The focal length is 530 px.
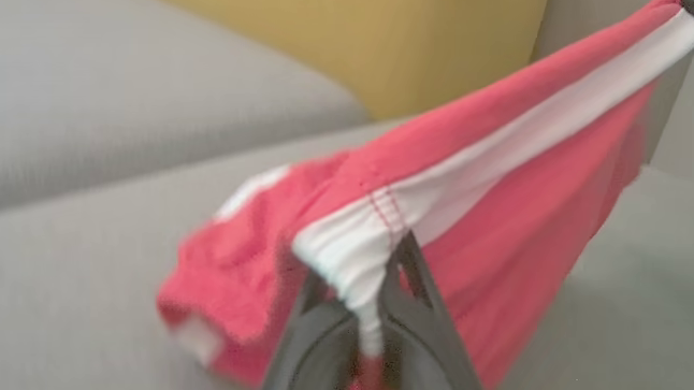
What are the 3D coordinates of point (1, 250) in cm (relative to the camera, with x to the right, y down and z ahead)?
(-19.0, 3.1, 29.2)

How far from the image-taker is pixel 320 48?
86.1 cm

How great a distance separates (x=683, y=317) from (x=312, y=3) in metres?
0.715

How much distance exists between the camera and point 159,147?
21.61 inches

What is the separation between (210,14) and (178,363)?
993 mm

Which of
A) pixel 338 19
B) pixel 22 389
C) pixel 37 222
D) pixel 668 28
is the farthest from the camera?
pixel 338 19

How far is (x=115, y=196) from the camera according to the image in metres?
0.362

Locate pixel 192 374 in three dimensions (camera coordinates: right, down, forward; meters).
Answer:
(-0.065, 0.076, 0.223)

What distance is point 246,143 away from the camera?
24.00 inches

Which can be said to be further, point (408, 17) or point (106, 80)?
point (408, 17)

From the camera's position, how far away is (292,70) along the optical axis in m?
0.778

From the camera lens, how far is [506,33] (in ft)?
2.644

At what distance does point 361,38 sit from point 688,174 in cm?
73.2

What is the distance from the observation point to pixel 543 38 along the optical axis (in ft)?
2.993

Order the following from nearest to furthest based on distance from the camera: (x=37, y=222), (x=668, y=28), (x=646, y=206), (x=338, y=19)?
(x=668, y=28) → (x=37, y=222) → (x=646, y=206) → (x=338, y=19)

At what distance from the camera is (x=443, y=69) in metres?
0.756

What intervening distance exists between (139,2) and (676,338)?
1.040m

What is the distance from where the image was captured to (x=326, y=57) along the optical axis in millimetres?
853

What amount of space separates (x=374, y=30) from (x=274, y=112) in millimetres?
229

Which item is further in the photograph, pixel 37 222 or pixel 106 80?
pixel 106 80

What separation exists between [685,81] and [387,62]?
634mm

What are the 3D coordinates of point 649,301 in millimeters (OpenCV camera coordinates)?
(191, 67, 323)

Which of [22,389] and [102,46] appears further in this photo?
[102,46]
